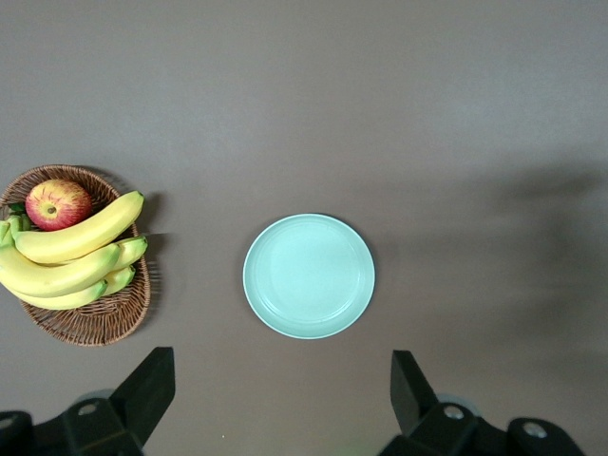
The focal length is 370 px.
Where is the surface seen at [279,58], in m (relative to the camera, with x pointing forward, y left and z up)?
(0.515, 0.038, 0.244)

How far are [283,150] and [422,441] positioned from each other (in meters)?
0.489

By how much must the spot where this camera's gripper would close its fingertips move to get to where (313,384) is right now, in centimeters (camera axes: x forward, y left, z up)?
(45.5, -2.1, -19.5)

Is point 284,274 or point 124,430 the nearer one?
point 124,430

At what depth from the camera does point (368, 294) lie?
0.564 m

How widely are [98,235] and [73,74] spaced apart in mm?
237

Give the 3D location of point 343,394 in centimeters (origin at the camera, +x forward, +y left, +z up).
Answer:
(62.3, -6.2, -27.6)

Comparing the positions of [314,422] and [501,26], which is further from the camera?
[314,422]

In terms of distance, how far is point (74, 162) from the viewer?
1.785 ft

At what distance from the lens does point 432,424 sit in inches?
3.94

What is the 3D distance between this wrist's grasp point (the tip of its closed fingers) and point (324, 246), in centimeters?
40.7

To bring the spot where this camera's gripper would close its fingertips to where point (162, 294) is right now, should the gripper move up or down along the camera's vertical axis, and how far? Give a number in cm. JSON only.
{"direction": "down", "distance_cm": 3.8}

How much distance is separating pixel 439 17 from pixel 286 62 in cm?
22.0

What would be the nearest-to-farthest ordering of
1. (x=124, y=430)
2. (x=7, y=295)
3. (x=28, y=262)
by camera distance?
(x=124, y=430) < (x=28, y=262) < (x=7, y=295)

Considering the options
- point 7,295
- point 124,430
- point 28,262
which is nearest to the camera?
point 124,430

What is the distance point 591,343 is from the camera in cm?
60.4

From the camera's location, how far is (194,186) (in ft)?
1.812

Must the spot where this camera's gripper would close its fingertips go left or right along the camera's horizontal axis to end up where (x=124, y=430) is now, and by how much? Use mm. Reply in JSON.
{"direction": "left", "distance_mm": 35}

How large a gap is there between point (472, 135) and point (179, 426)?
67.7cm

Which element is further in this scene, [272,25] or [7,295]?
[7,295]

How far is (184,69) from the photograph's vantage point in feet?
1.700

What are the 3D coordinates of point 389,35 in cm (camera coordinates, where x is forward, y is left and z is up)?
(50.9, -11.6, 27.4)

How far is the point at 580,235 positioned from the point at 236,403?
0.623 m

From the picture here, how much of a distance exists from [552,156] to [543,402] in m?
0.414

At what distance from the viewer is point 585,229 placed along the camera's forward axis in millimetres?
567

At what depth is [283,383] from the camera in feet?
2.032

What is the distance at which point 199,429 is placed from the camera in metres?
0.639
